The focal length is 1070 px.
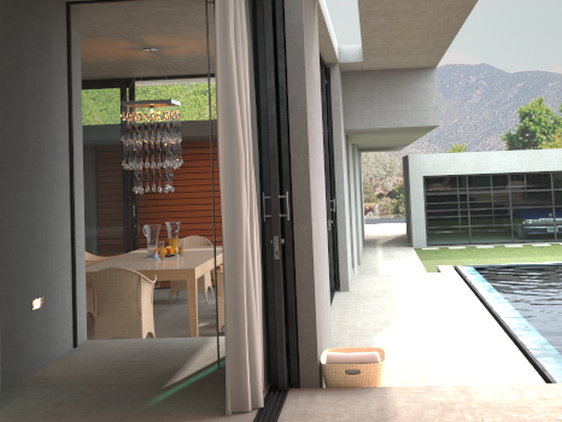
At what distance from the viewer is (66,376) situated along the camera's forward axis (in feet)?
25.9

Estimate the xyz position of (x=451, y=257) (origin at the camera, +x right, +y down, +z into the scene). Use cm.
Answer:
(445, 118, 2833)

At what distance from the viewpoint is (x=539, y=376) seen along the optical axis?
29.2 feet

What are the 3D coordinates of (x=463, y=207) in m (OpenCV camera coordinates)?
(5.49, -0.11, 32.44)

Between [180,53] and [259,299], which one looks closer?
[259,299]

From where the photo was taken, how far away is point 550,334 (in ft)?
36.2

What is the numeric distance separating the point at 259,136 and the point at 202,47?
223 inches

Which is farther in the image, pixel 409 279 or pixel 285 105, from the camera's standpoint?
pixel 409 279

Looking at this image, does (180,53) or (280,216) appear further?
(180,53)

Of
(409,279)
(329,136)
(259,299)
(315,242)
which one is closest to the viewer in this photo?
(259,299)

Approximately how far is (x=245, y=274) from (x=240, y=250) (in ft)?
0.59

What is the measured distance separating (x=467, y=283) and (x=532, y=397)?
9.56 meters

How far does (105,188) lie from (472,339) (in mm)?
7448

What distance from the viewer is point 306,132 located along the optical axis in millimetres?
7189

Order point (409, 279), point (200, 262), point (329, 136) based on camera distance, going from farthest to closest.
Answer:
1. point (409, 279)
2. point (329, 136)
3. point (200, 262)

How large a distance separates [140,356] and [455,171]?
2458 cm

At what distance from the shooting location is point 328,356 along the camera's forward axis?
7.28 metres

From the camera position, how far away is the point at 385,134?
20149mm

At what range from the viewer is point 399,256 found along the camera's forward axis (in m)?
29.2

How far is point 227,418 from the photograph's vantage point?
6.37 metres

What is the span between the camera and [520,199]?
32275 mm

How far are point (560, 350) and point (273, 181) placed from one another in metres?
4.27

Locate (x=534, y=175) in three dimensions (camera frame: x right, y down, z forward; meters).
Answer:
(7.61, -1.08, 32.22)
